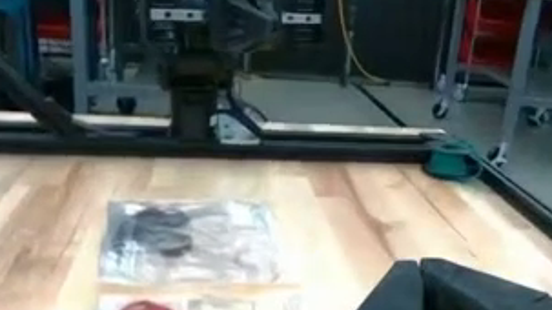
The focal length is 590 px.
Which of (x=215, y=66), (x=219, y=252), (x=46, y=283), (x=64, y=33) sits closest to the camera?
(x=46, y=283)

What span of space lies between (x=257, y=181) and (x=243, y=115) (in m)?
0.133

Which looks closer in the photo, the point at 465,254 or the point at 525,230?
the point at 465,254

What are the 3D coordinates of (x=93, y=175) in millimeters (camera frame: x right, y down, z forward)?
(-193, 24, 673)

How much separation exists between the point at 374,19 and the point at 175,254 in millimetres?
3873

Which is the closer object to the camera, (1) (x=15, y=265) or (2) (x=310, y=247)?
(1) (x=15, y=265)

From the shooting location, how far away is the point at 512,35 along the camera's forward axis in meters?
3.911

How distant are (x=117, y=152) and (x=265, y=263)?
0.314 metres

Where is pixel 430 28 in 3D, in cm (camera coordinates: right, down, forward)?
(113.2, -92.0, 421.2)

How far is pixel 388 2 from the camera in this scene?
162.64 inches

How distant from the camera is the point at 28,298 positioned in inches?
17.35

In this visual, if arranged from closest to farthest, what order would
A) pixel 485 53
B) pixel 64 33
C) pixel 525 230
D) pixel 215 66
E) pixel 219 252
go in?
pixel 219 252 < pixel 525 230 < pixel 215 66 < pixel 64 33 < pixel 485 53

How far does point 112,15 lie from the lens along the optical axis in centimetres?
276.0

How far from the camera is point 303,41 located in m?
0.618

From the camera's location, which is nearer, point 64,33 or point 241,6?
point 241,6

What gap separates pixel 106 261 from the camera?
0.493 metres

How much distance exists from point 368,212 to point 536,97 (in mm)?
2965

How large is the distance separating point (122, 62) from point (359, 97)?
5.506ft

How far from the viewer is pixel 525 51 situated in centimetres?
310.5

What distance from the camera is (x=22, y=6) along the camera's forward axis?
250.4cm

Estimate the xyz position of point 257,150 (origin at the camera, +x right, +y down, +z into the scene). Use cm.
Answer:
(-2.0, -0.5, 76.3)

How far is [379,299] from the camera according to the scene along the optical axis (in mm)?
86

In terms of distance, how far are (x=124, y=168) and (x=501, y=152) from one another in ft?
9.444
